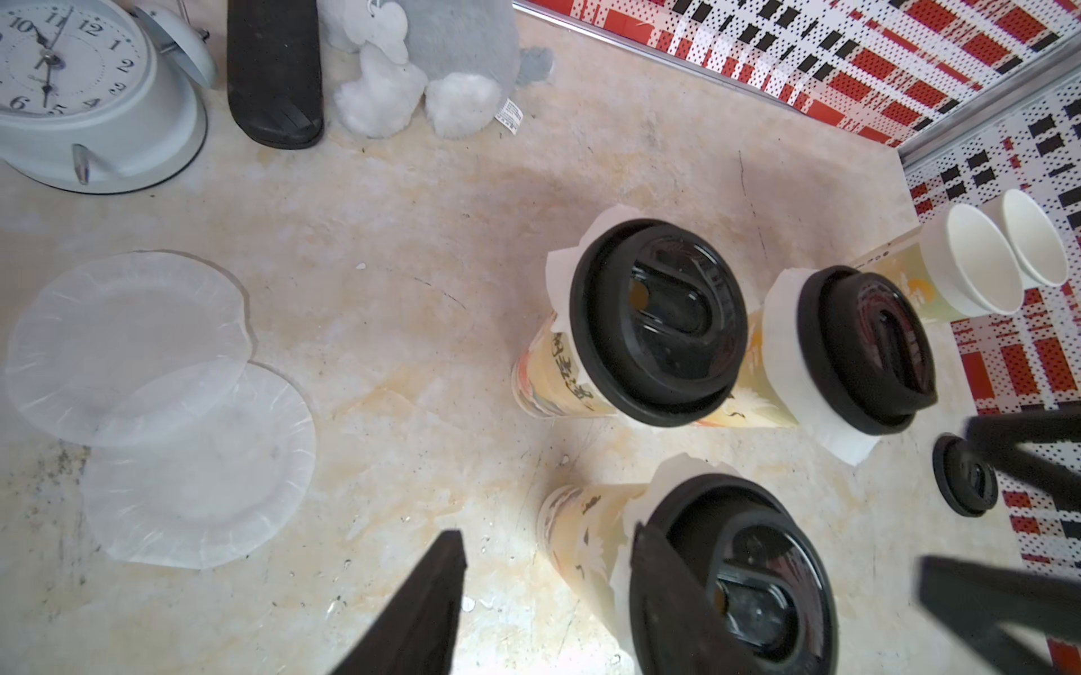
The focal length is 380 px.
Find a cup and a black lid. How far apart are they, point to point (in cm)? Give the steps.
Cup: pixel (951, 261), depth ≈ 28.4 cm
Black lid: pixel (659, 313), depth ≈ 16.0 cm
Offset across the image ≈ 26.0 cm
Depth offset = 28.4 − 16.0 = 12.4 cm
Straight-line distance = √(offset across the image² + depth offset²) = √(26.0² + 12.4²) = 28.8 cm
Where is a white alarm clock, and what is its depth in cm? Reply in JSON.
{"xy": [103, 116], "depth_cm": 22.7}
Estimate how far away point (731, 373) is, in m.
0.16
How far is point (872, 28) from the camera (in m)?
0.52
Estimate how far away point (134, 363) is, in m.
0.24
